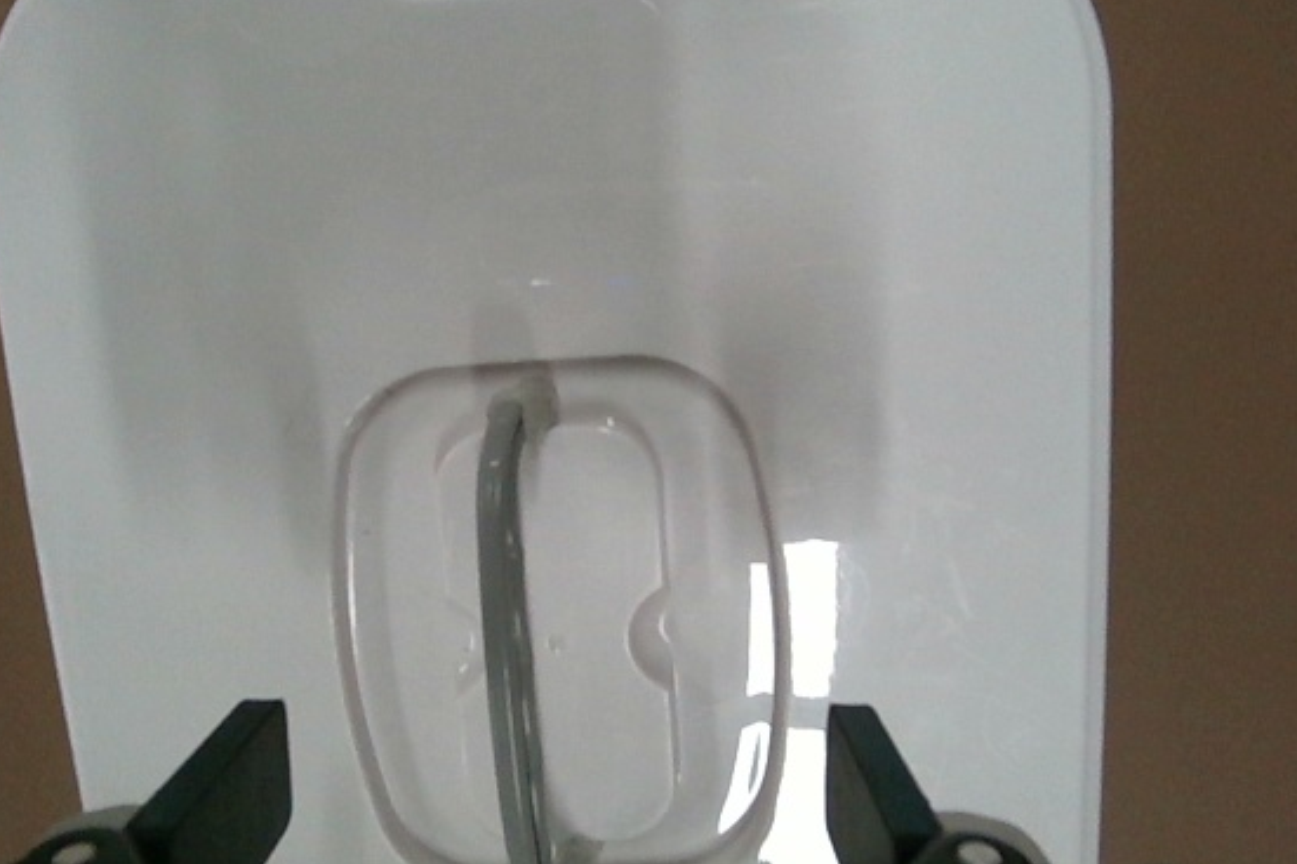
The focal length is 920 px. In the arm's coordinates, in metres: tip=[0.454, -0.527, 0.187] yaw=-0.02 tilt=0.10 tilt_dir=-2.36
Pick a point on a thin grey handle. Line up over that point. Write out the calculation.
Thin grey handle: at (509, 636)
Going straight down, the gripper lands at: (579, 662)
Error right in the image ≈ -0.013 m
Error up in the image ≈ 0.011 m
Image right, in the arm's axes = (cos(yaw), sin(yaw)) = (cos(-0.02), sin(-0.02)) = (1.000, -0.020)
Image up, in the arm's axes = (-sin(yaw), cos(yaw)) = (0.020, 1.000)
Move = error right × image right + error up × image up = -0.013 × (1.000, -0.020) + 0.011 × (0.020, 1.000) = (-0.013, 0.011) m
Target = tip + move = (0.454, -0.527) + (-0.013, 0.011) = (0.441, -0.516) m
Length of the move = √((-0.013)² + 0.011²) = 0.017 m
Lined up before moving (within 0.02 m)? 0.017 < 0.02, so yes
